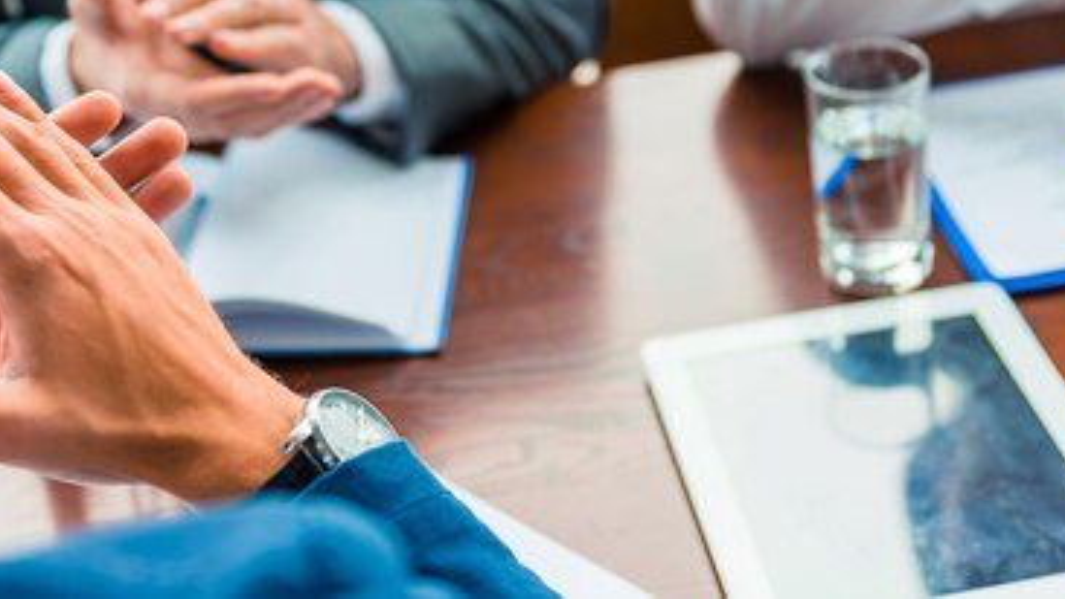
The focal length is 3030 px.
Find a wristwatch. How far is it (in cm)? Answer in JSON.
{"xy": [330, 437], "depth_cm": 128.4}
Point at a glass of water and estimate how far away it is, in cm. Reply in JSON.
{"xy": [868, 164], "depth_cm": 154.3}
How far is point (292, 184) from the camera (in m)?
1.66
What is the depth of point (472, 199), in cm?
164.7
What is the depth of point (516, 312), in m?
1.55
